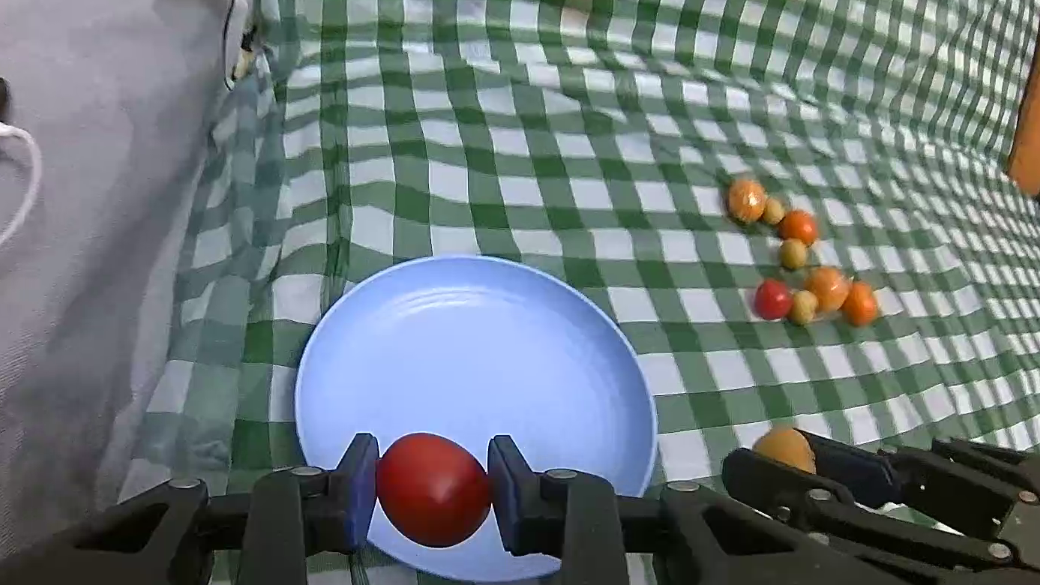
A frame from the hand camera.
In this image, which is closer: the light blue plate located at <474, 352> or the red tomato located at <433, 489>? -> The red tomato.
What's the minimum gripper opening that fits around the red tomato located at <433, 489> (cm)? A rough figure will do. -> Just about 3 cm.
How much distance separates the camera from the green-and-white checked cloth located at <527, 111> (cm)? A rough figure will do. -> Looks like 49 cm.
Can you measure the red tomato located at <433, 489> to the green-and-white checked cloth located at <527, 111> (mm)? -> That's roughly 436 mm.
